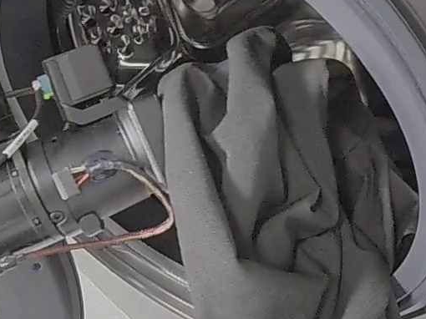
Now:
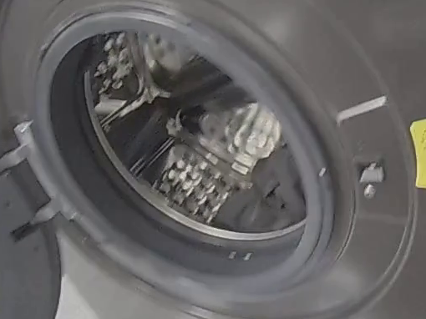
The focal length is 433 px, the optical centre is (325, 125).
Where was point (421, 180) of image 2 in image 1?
out of view
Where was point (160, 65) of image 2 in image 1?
[193, 10]
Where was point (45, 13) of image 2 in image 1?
out of view
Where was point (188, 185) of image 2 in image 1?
hidden
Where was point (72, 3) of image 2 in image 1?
out of view
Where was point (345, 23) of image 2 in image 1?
out of view
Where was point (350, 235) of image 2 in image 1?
out of view
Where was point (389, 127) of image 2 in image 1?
out of view
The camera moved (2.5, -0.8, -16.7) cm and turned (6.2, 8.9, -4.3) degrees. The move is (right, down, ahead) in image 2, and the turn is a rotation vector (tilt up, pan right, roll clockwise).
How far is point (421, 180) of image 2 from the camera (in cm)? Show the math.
Same point in image 1: out of view, so can't triangulate
Depth ≈ 30.8 cm
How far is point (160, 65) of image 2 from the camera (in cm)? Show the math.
Same point in image 1: (193, 10)
Lens distortion: too large to triangulate
Depth ≈ 71.2 cm
